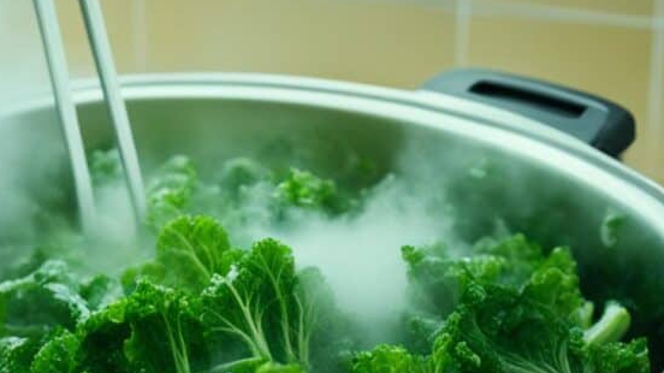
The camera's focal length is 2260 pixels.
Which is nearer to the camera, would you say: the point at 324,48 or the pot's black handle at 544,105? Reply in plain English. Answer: The pot's black handle at 544,105.
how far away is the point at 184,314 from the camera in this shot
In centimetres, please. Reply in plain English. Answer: The camera is 65 centimeters from the point at 184,314.
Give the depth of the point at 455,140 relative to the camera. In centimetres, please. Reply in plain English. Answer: Depth: 78 centimeters.
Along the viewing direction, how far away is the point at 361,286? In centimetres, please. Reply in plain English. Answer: About 70 centimeters from the camera.
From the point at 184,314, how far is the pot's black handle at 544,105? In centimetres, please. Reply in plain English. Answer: The distance is about 22 centimeters.
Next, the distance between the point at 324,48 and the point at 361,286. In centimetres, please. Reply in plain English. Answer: Estimated: 28 centimeters.
